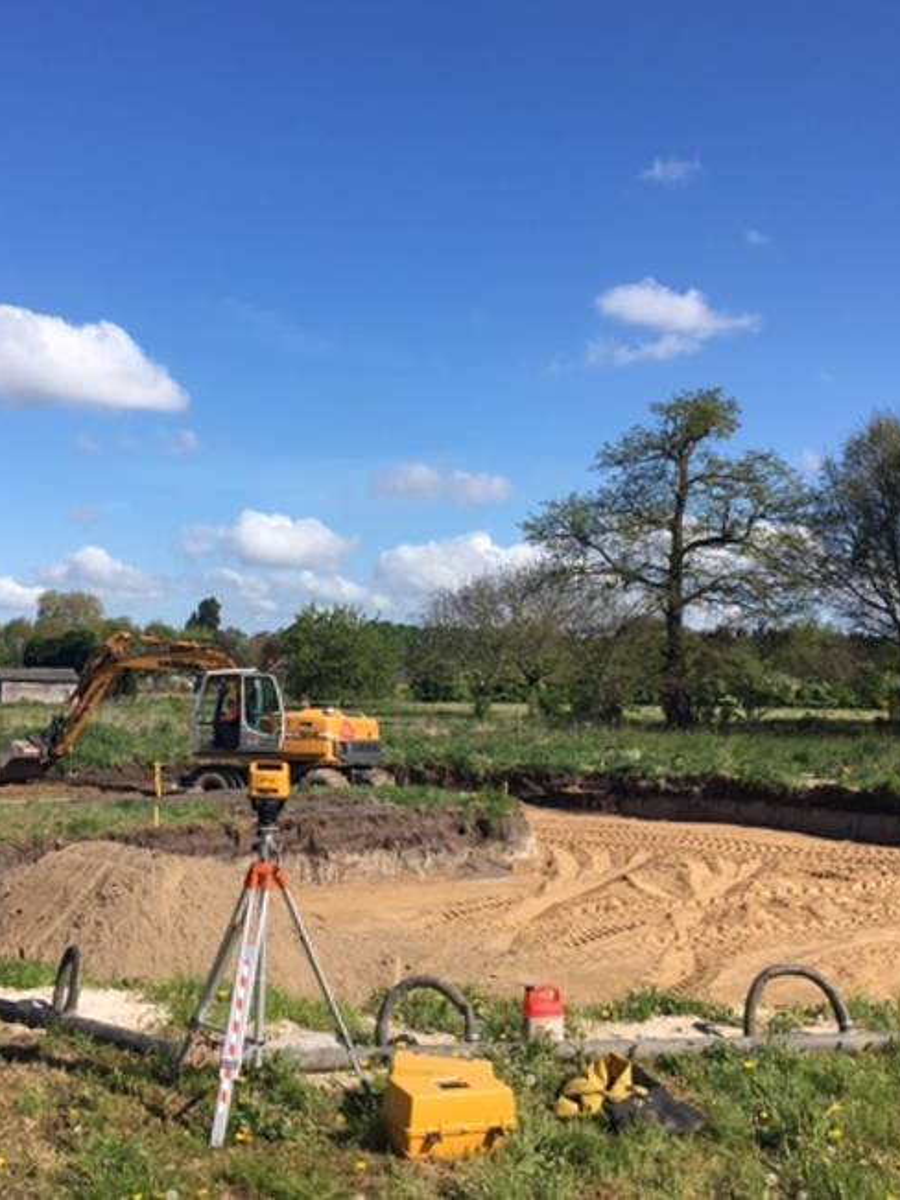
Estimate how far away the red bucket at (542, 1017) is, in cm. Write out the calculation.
Edge pixels: (545, 984), (545, 1042)
True size ~ 33.6 cm
Size in the image = 1042 - 984 = 58 px
Focal length ~ 1210 px
Distance = focal length * true size / size in the image = 1210 * 33.6 / 58 = 701.0 cm
